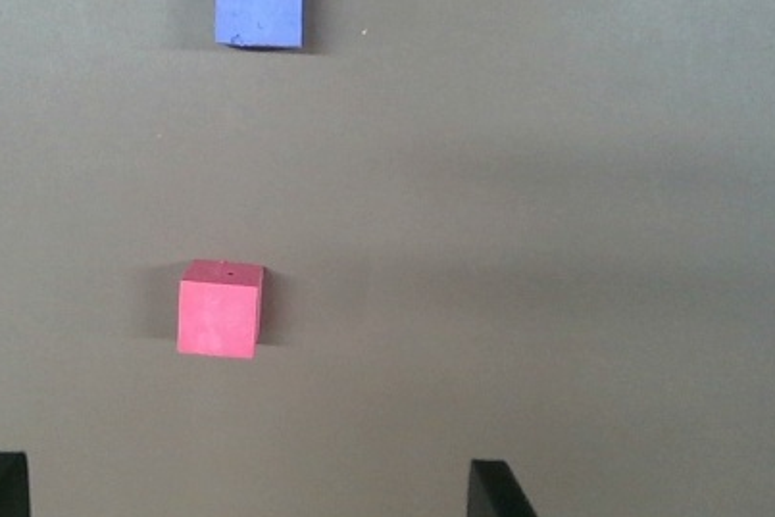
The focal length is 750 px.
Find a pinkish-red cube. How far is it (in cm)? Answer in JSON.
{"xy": [220, 293], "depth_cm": 57.2}
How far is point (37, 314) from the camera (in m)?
0.641
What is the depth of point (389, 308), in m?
0.633
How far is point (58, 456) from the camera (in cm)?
66.9
